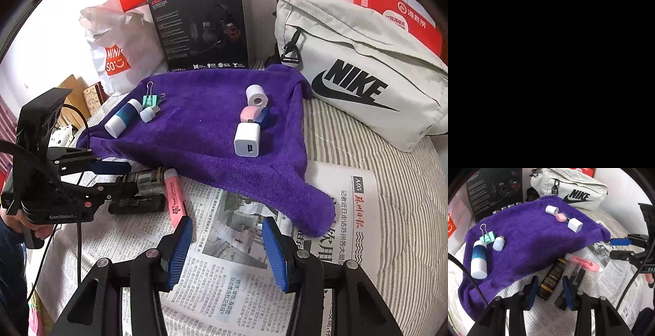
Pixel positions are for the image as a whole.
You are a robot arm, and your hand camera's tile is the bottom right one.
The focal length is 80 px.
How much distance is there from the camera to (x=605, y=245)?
0.618ft

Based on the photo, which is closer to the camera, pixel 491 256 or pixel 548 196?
pixel 491 256

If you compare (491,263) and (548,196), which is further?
(548,196)

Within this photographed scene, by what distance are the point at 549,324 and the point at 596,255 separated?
0.576ft

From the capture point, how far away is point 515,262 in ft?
0.448

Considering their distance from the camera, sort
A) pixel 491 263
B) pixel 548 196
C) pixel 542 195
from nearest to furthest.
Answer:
pixel 491 263, pixel 548 196, pixel 542 195

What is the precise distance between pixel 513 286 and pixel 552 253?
8.5 centimetres

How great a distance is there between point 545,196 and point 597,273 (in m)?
0.304

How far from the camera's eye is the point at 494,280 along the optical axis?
0.084 meters

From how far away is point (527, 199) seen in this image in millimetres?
290

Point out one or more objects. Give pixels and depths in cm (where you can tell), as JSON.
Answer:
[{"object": "purple towel", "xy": [528, 240], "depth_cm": 16.4}, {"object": "mint binder clip", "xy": [488, 238], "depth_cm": 14.6}, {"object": "white charger cube", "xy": [575, 225], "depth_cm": 17.4}, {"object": "white Nike bag", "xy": [577, 191]}, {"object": "white roll", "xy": [551, 210], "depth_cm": 20.6}, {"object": "clear cap", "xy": [573, 267]}]

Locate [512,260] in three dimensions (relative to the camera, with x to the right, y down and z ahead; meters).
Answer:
(-0.071, 0.004, 0.138)

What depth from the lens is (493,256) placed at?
137 mm

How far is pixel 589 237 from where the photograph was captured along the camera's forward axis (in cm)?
15.0

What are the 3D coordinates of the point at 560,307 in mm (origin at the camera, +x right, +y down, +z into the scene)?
(16, 77, 106)

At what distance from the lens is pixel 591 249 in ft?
0.570

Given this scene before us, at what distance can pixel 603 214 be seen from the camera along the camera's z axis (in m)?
0.328

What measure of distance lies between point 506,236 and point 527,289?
14.3cm
